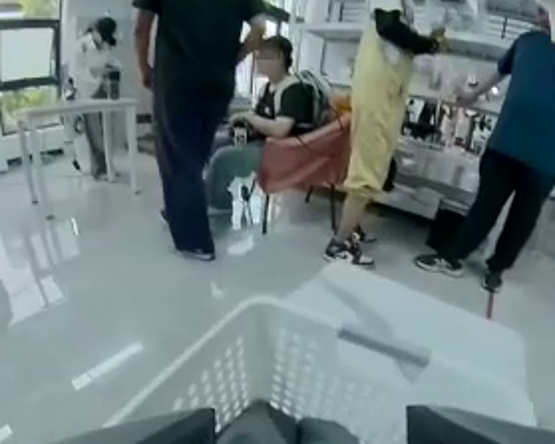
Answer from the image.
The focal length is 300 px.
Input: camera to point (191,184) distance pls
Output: Roughly 4.6 feet from the viewpoint.
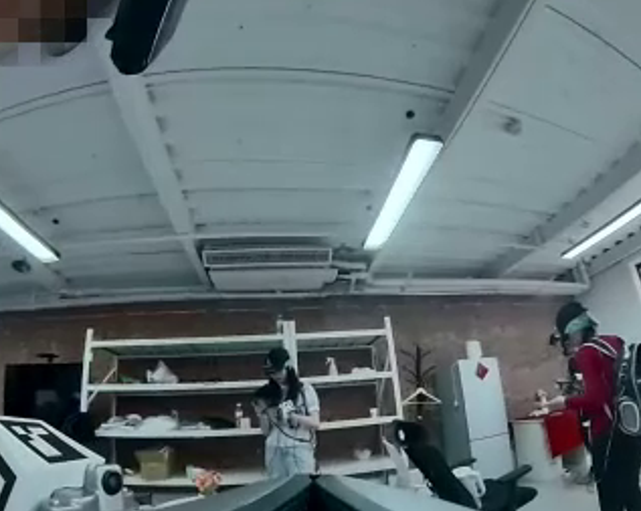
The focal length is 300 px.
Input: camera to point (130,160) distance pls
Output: Roughly 6.9 feet from the viewpoint.
